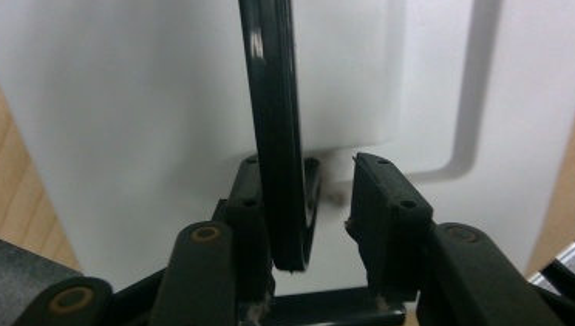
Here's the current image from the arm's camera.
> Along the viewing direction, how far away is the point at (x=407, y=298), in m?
The point at (x=407, y=298) sits about 0.08 m away.
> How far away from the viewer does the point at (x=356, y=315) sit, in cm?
The depth is 13 cm.
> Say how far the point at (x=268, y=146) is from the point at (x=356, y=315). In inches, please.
~4 in
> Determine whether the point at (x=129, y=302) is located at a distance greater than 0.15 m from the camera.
No.
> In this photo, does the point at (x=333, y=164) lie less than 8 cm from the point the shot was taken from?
No.
